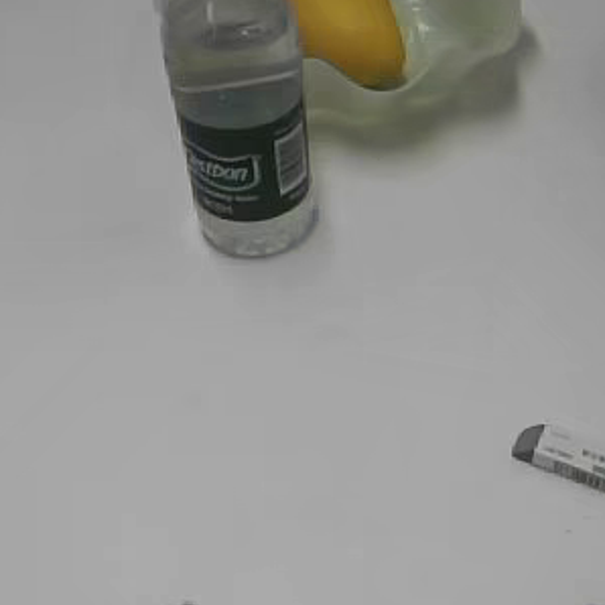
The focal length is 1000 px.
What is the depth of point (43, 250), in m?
0.497
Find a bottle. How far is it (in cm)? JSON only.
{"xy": [230, 41], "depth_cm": 41.1}
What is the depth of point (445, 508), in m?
0.400
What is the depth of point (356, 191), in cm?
52.1
